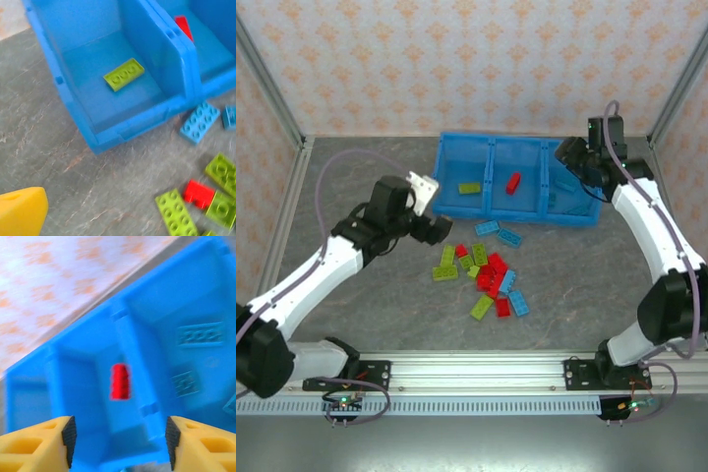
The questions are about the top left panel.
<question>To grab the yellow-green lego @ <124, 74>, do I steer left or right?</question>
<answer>Left.</answer>
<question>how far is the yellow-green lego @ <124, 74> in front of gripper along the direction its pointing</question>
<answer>27.4 centimetres.</answer>
